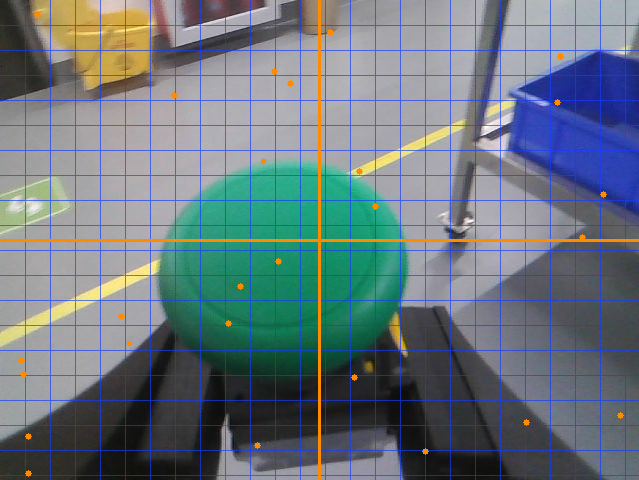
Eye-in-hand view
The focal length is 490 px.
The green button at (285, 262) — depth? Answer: 0.08 m
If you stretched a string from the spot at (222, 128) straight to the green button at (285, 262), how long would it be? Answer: 2.31 m
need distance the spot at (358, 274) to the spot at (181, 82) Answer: 2.88 m
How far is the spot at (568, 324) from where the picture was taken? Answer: 1.30 m
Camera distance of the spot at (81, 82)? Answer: 2.87 m
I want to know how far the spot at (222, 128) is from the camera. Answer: 2.32 m
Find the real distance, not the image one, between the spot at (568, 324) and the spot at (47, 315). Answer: 1.47 m
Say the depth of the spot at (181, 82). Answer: 2.77 m
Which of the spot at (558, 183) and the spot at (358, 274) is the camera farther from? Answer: the spot at (558, 183)
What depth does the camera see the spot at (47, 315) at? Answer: 1.49 m
